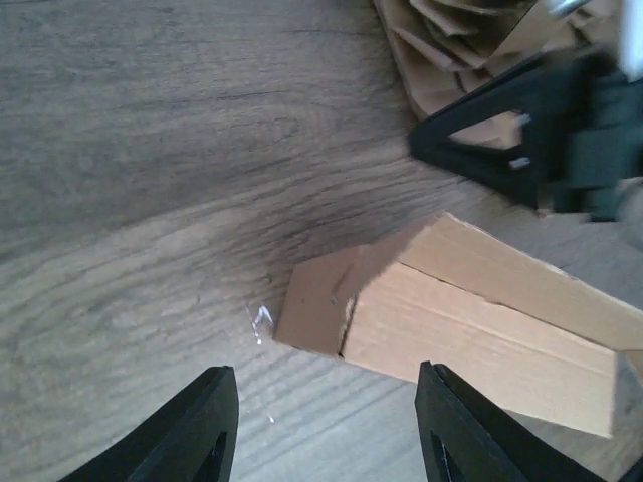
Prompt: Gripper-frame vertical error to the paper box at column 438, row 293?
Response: 2.8 cm down

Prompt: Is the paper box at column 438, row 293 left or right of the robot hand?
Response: Right

